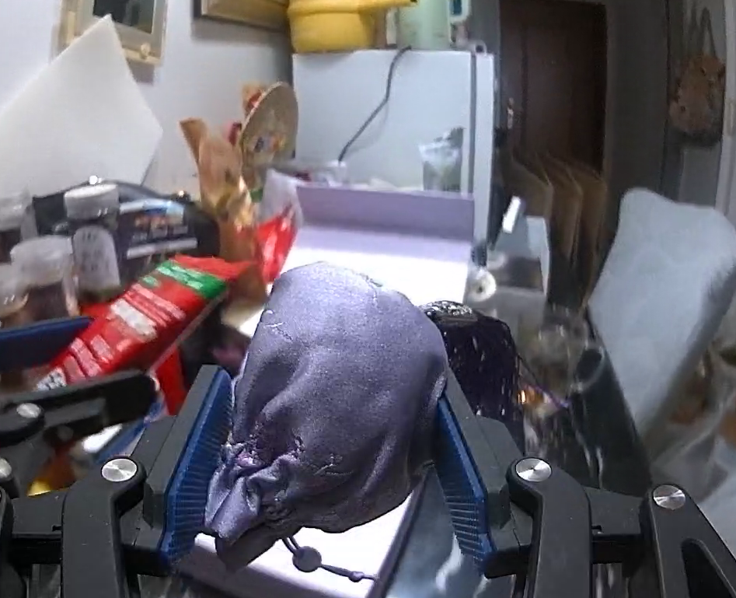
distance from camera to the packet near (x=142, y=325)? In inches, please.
6.2in
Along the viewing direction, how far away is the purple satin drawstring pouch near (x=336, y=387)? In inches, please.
3.7in
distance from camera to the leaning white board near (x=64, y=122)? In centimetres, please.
51.4cm
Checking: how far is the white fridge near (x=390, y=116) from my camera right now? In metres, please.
1.110m
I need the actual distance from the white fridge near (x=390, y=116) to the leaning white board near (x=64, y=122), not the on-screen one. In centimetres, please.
78.5cm
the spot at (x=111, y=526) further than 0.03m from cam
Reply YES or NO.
YES
